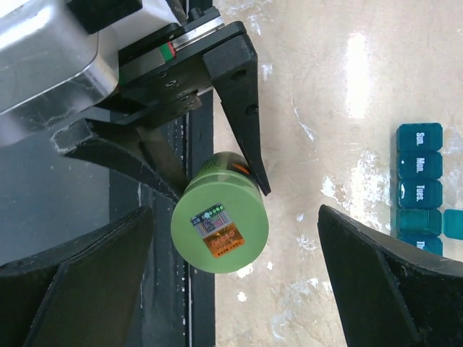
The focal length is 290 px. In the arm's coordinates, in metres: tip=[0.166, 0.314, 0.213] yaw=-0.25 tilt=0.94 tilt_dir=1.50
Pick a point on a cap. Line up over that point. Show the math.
Cap: at (218, 223)
Where the gripper would land: (234, 212)
Gap right in the image ≈ -0.006 m
Gap up in the image ≈ -0.005 m
Image right, in the arm's axes = (cos(yaw), sin(yaw)) = (cos(-0.25), sin(-0.25)) = (0.969, -0.247)
Image up, in the arm's axes = (-sin(yaw), cos(yaw)) = (0.247, 0.969)
Move = gap right * image right + gap up * image up = -0.006 * (0.969, -0.247) + (-0.005) * (0.247, 0.969) = (-0.007, -0.003) m
New position = tip + move = (0.166, 0.314) + (-0.007, -0.003) = (0.159, 0.311) m
Length of the move = sqrt((-0.007)^2 + (-0.003)^2) = 0.008 m
Lined up already (within 0.02 m)? 0.008 < 0.02, so yes
